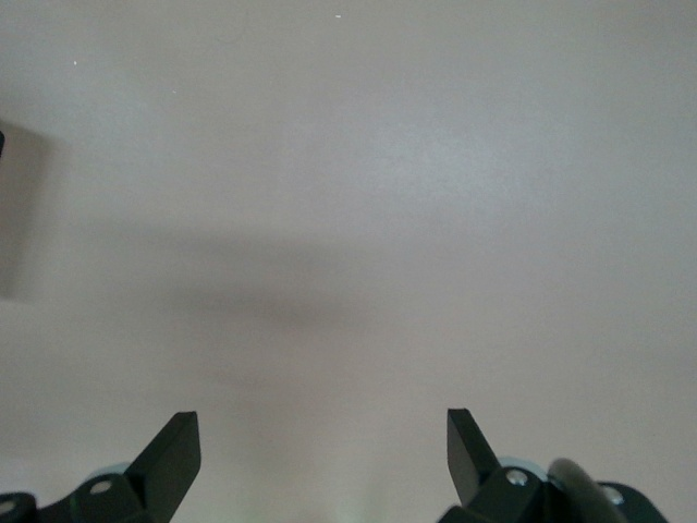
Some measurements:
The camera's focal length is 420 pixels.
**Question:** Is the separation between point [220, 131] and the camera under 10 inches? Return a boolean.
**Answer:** false

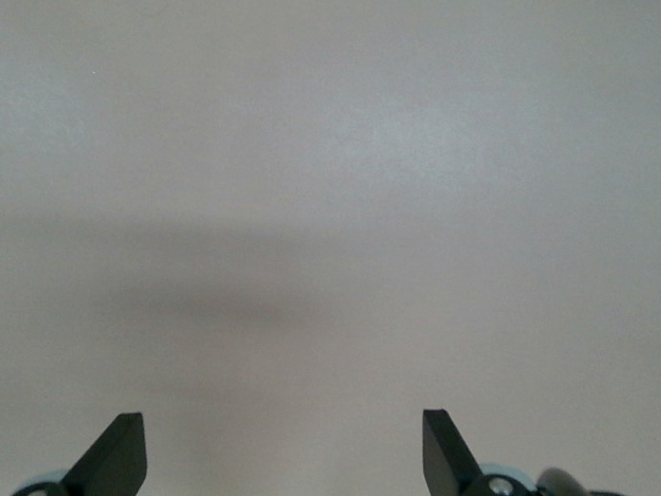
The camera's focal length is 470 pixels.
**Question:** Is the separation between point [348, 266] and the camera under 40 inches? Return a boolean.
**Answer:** true

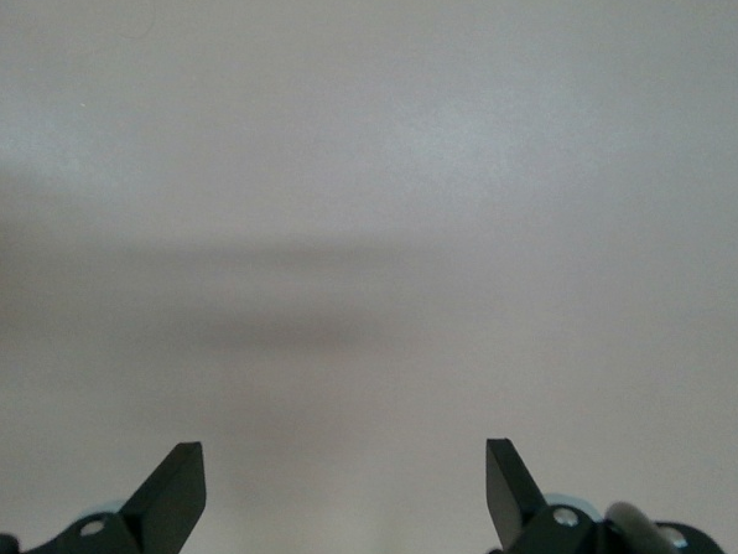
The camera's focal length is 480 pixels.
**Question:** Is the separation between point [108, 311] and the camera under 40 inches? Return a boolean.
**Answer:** true

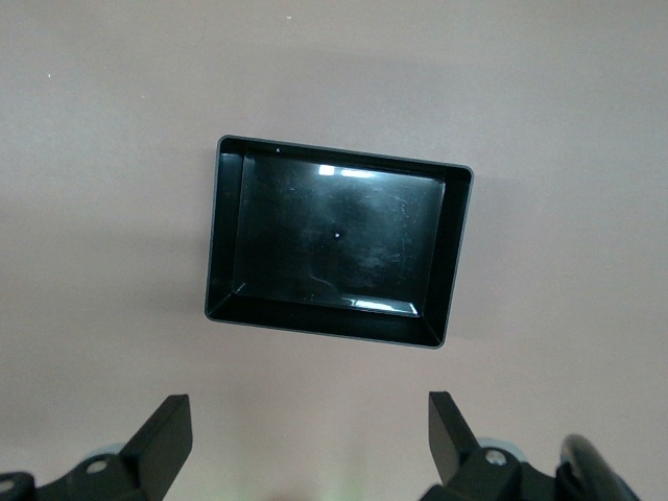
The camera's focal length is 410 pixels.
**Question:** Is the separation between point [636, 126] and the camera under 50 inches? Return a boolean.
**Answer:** true

